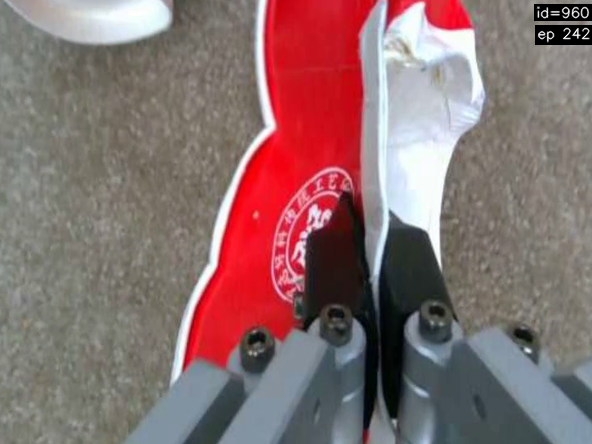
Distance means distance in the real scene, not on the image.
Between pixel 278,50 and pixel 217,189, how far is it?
roughly 5.3 centimeters
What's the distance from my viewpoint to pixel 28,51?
roughly 19.3 centimeters
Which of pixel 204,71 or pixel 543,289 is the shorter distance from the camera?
pixel 543,289
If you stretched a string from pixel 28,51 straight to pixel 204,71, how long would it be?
roughly 8.6 centimeters
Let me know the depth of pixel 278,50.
roughly 17.4 centimeters
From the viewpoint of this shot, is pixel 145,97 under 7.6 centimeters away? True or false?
false
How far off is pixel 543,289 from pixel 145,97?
roughly 18.3 centimeters
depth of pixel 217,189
roughly 17.6 centimeters
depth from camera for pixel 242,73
roughly 18.0 centimeters
